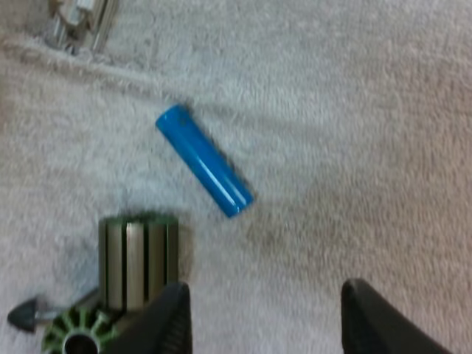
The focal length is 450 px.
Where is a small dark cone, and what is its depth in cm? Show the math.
Pixel: (20, 317)
Opposite edges: (9, 313), (35, 315)
Size in pixels = √((35 − 9)² + (315 − 313)²) = 26 px
Actual size ≈ 1.5 cm
Depth = focal length × actual size ÷ size in pixels = 450 × 1.5 ÷ 26 = 26.0 cm
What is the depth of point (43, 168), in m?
0.255
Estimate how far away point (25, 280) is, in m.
0.259
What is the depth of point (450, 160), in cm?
23.9
